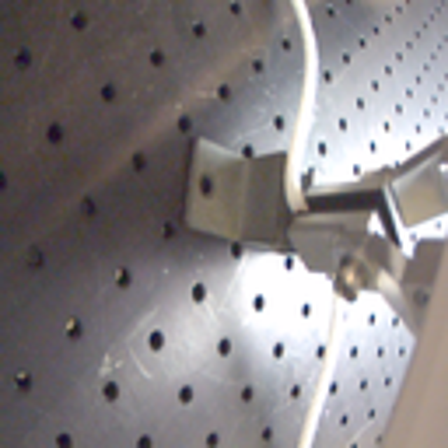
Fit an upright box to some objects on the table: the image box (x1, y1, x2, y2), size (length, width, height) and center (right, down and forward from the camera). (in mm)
metal bracket: [186, 140, 290, 248], [33, 29, 28], [5, -10, 151] mm

